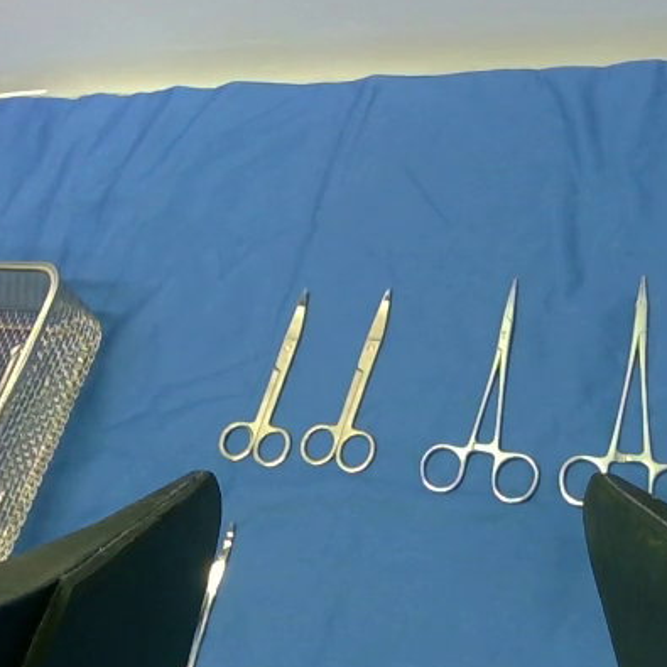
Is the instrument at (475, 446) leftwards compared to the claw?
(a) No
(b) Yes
(a) No
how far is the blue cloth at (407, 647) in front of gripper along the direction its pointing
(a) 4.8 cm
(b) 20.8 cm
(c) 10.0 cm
(a) 4.8 cm
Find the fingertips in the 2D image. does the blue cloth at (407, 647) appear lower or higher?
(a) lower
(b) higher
(a) lower
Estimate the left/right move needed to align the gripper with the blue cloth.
0.6 cm right
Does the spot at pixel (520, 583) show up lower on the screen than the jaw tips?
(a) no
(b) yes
(b) yes
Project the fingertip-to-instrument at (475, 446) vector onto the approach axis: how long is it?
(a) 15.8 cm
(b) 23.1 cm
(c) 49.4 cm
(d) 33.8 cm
(a) 15.8 cm
